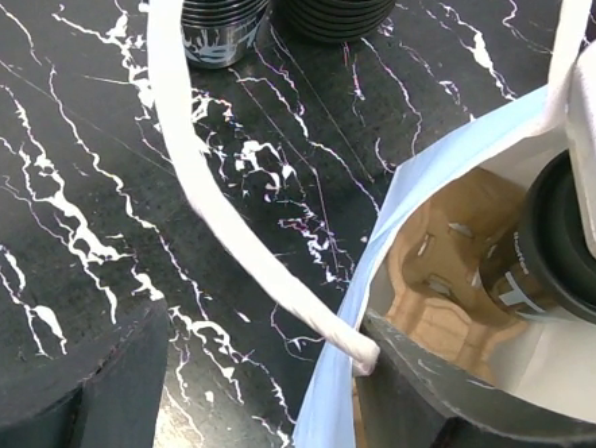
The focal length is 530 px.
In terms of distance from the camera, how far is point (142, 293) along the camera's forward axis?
35.9 centimetres

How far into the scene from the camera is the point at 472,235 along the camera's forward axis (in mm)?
361

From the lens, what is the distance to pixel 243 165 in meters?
0.378

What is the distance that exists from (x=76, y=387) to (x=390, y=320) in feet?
0.893

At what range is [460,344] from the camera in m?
0.338

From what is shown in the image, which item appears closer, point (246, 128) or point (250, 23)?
point (250, 23)

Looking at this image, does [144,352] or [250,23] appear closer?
[144,352]

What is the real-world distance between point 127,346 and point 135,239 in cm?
27.2

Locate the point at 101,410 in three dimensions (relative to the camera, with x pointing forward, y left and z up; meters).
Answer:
(0.083, 0.032, -0.031)

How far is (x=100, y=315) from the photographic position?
35.4 centimetres

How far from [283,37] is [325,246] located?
157 mm

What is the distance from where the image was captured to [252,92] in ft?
1.263

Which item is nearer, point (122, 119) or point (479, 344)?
point (479, 344)

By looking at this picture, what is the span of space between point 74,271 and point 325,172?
0.625 ft

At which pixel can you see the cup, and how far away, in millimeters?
[571,261], 236 millimeters

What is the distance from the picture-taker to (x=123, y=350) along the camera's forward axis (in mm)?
101

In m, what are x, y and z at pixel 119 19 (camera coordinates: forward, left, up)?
(0.378, 0.129, 0.147)

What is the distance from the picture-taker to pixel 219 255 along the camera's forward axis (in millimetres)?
369
